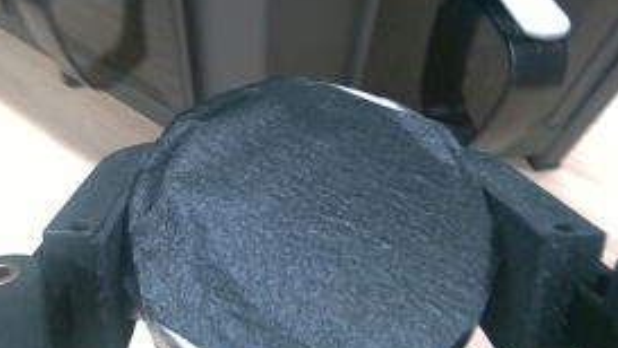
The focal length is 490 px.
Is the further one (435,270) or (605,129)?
(605,129)

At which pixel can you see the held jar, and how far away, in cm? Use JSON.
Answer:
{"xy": [311, 247], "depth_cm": 6.8}

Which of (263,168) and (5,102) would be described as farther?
(5,102)

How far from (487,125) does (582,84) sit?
5.6cm

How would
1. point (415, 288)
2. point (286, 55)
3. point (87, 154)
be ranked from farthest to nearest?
point (87, 154)
point (286, 55)
point (415, 288)

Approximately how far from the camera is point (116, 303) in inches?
2.82

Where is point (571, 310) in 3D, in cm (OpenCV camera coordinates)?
(3.7, 1.9, 7.5)

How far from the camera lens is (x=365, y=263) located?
0.220 ft

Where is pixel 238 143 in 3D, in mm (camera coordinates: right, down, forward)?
(-11, -5, 79)

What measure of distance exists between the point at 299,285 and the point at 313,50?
0.099 meters

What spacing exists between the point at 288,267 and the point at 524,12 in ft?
0.380

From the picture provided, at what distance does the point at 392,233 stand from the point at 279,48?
0.297ft

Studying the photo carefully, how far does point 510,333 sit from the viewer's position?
0.080 meters

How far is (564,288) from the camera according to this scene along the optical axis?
7.4 cm

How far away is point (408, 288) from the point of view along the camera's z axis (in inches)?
2.57

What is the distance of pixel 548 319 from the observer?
7.6cm

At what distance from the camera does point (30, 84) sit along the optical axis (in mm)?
261

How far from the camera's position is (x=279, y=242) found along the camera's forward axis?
68mm
